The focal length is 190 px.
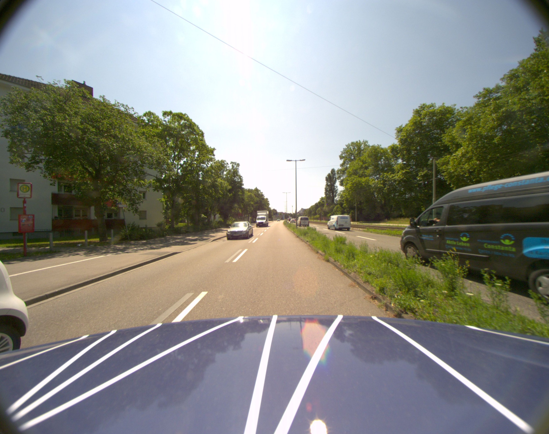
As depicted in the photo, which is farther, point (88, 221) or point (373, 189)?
point (373, 189)

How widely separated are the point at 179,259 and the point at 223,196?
22.6 metres

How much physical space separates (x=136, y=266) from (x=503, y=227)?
10.4 m

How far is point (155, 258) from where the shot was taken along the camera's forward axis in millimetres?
8500

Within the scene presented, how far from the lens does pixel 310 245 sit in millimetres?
10325

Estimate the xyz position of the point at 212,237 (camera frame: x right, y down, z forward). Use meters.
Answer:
(-5.74, 1.66, 17.57)

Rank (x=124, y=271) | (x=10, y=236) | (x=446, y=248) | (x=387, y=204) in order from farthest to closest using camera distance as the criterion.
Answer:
(x=387, y=204) > (x=10, y=236) > (x=124, y=271) > (x=446, y=248)

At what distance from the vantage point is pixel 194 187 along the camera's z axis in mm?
23257

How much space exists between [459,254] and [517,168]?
91.9 ft

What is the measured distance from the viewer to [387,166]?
51.6 m

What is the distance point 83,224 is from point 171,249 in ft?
58.6

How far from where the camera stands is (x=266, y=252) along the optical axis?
960cm

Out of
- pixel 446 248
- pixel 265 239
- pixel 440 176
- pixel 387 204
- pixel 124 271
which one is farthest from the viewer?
pixel 387 204

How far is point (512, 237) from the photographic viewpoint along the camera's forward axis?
3637 millimetres

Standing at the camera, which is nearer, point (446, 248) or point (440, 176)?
point (446, 248)

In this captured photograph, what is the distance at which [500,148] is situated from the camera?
2496 centimetres

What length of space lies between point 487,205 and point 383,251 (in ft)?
17.8

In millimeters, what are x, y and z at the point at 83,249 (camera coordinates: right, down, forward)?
(-10635, 1698, 10692)

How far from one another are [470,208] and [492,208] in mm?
390

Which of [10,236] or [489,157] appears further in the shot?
[489,157]

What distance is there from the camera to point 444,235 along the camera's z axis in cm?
517

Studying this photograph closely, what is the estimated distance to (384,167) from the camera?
45.1 metres

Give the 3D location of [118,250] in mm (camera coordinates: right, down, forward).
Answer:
(-8529, 1704, 10473)
